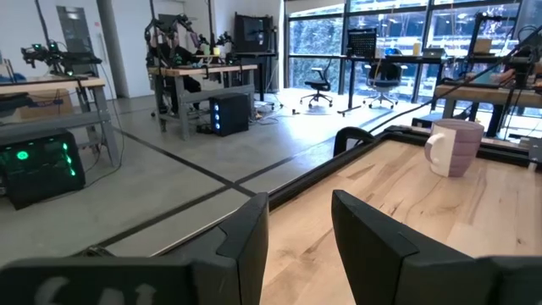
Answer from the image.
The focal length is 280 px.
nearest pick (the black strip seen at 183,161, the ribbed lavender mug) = The ribbed lavender mug
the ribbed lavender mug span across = 4 inches
